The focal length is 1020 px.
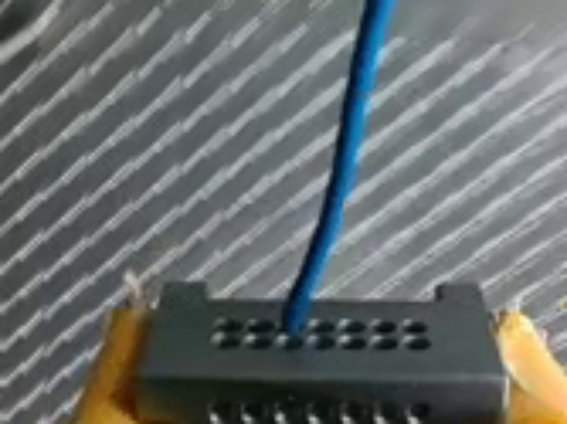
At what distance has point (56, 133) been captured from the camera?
1.451ft

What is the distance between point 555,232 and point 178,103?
173mm

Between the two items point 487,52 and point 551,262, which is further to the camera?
point 551,262

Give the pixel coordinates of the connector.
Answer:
[324, 361]

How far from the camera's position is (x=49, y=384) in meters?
0.491

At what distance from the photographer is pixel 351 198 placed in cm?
44.6

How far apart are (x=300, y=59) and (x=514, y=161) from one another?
101 mm

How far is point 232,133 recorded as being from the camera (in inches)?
17.23

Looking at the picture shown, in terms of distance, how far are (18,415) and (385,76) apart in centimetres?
24.2

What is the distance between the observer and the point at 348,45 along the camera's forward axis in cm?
42.1

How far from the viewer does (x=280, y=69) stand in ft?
1.398

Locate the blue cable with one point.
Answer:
(364,72)

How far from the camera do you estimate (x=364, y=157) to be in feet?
1.437

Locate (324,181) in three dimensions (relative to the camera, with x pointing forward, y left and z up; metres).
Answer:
(0.443, -0.018, 0.013)

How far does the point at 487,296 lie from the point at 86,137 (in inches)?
7.53

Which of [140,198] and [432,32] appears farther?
[140,198]

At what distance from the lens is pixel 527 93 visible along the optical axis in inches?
16.67

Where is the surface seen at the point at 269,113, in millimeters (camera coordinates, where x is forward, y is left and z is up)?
(433, 6, 42)
